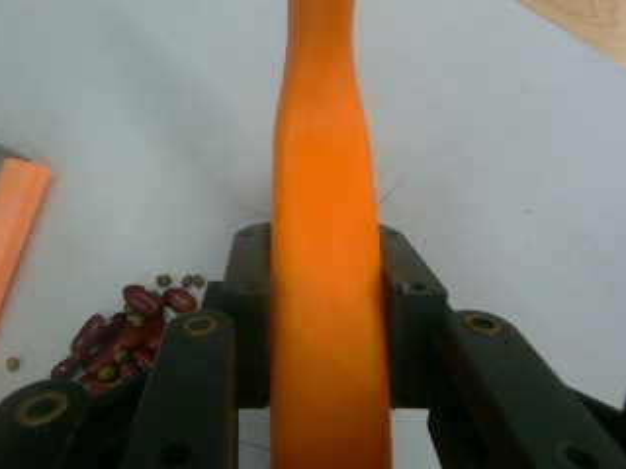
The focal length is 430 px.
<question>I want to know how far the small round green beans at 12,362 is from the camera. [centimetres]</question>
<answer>14 cm</answer>
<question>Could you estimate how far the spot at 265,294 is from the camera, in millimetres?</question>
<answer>77 mm</answer>
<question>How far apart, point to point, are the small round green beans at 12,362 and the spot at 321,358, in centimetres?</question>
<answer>12 cm</answer>
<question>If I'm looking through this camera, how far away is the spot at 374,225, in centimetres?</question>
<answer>9 cm</answer>
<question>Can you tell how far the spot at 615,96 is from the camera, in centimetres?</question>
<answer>21 cm</answer>
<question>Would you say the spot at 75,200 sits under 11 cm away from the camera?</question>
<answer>no</answer>
